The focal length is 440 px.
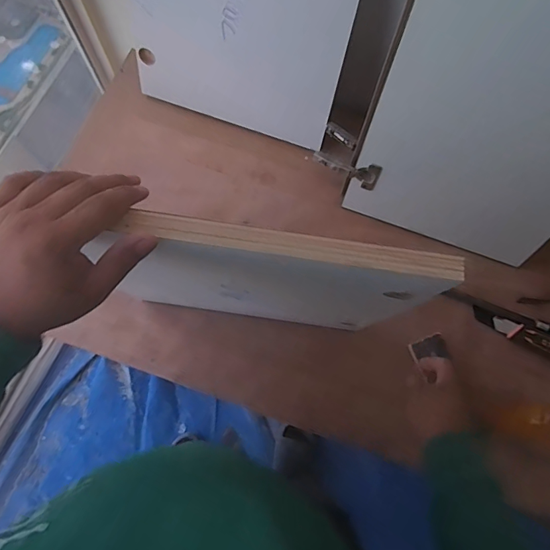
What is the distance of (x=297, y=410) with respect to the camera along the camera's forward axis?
78.9 centimetres

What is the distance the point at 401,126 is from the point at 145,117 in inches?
21.02

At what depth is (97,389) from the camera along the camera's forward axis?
139.3 centimetres

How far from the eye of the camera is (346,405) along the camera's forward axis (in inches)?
30.86

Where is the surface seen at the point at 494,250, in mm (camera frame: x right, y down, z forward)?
(408, -46, 823)

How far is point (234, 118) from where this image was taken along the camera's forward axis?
973 mm

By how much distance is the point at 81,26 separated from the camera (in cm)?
100.2

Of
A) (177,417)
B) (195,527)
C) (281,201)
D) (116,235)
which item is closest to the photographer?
(195,527)

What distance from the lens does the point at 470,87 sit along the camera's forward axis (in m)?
0.604

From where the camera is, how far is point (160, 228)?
13.32 inches

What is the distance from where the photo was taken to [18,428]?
1359 millimetres

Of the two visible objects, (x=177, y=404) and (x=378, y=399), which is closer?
(x=378, y=399)

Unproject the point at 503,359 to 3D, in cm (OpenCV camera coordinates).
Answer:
(39.5, 14.4, 77.6)

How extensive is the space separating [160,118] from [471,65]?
2.010 ft

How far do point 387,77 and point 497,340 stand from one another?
1.608 feet

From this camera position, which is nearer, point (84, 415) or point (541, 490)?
point (541, 490)

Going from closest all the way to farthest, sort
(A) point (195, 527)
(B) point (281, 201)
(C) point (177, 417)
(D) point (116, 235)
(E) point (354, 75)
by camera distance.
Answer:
(A) point (195, 527)
(D) point (116, 235)
(E) point (354, 75)
(B) point (281, 201)
(C) point (177, 417)

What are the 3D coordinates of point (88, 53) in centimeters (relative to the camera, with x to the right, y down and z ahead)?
(-46.5, -55.3, 107.0)

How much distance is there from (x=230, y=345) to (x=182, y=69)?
1.847 ft

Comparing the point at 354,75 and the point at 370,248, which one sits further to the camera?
the point at 354,75

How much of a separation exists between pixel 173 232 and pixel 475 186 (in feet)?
1.952

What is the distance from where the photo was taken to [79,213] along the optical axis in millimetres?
317

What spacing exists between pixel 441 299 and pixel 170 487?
2.046ft
